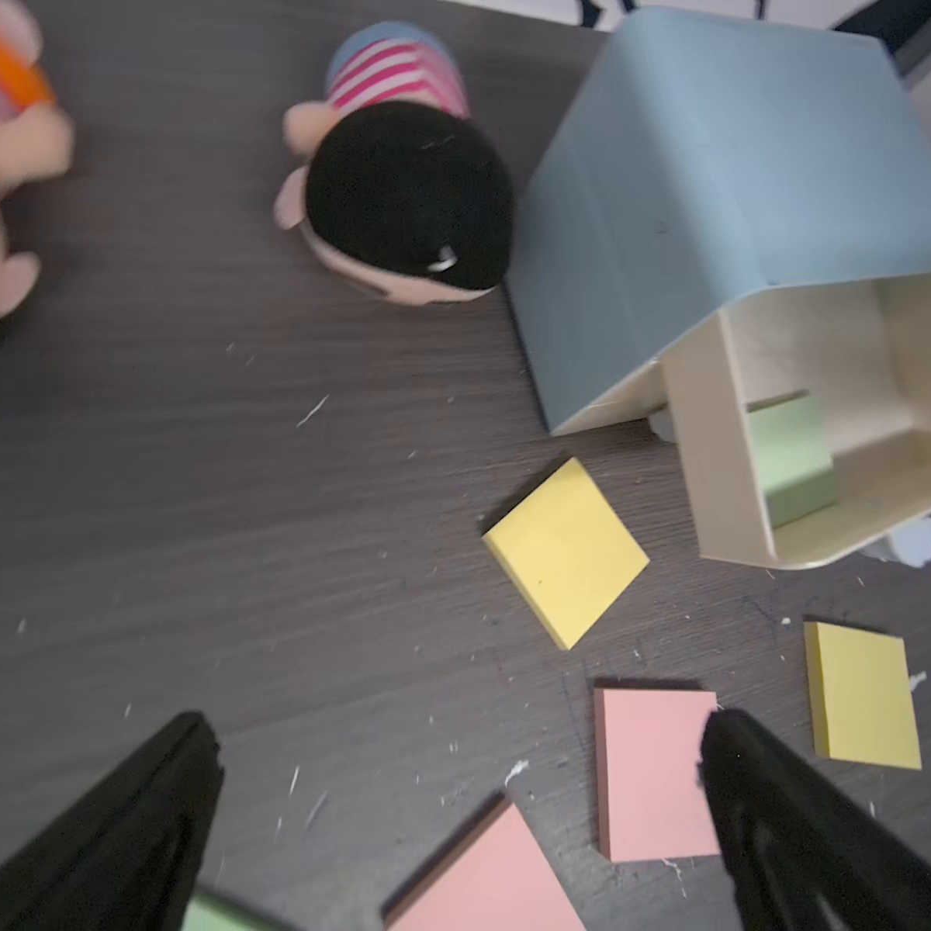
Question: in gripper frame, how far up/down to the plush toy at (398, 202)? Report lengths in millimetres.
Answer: The gripper's vertical error to the plush toy at (398, 202), expressed in its own frame, is 74 mm up.

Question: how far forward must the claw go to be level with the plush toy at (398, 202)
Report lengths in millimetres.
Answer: The remaining forward travel before the fingers are even with the plush toy at (398, 202) is 207 mm.

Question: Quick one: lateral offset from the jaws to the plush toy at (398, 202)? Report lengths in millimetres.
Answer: To be in line with the plush toy at (398, 202), the fingertips should slide 23 mm left.

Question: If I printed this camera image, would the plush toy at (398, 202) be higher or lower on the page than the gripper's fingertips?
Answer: The plush toy at (398, 202) is higher in the camera image.

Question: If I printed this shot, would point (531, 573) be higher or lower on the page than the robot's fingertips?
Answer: Point (531, 573) is higher in the shot.

